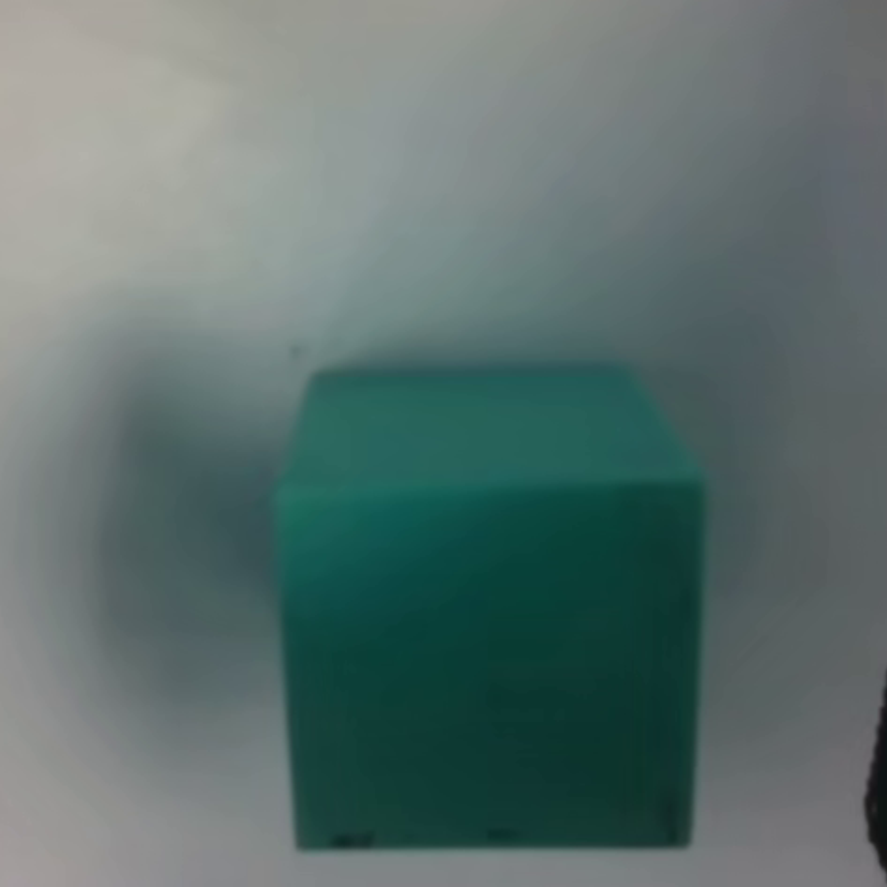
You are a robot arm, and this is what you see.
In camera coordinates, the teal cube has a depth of ten centimetres.
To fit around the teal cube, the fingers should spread four centimetres.
